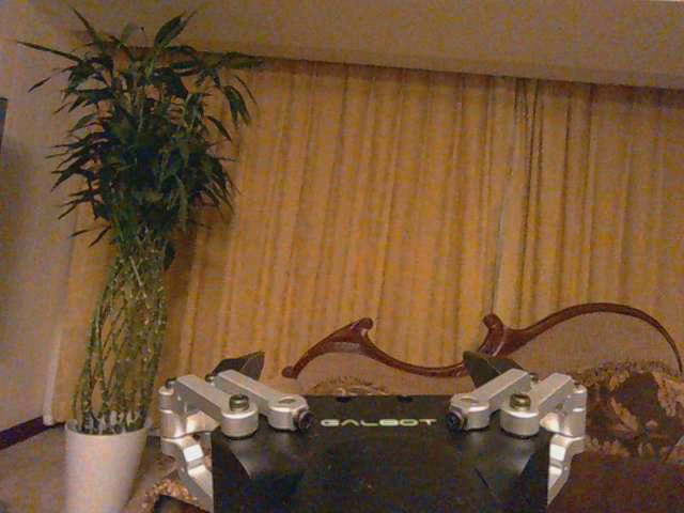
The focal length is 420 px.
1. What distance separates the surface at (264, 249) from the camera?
Estimated at 2457 mm.
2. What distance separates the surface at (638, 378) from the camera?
Estimated at 1534 mm.
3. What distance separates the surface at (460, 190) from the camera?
Estimated at 2409 mm.
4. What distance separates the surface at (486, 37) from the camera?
Estimated at 2044 mm.
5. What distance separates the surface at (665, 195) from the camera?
Estimated at 2359 mm.
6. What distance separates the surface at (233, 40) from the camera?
Estimated at 2321 mm.
